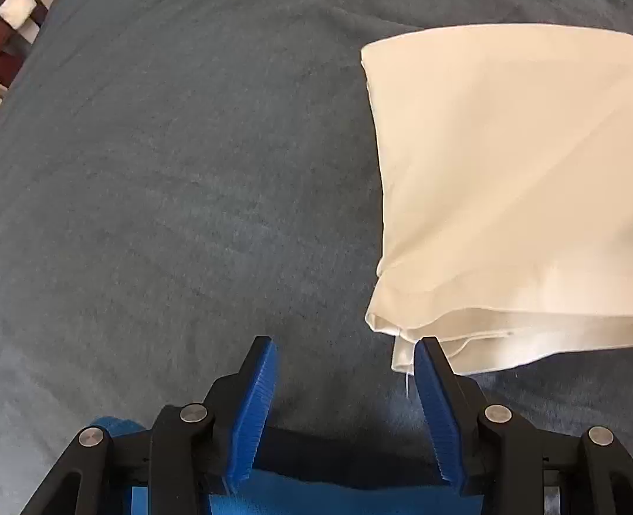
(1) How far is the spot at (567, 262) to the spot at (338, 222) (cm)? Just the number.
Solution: 13.6
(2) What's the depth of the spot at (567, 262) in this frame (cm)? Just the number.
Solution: 12.4
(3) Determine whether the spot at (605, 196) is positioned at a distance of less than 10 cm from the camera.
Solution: No.
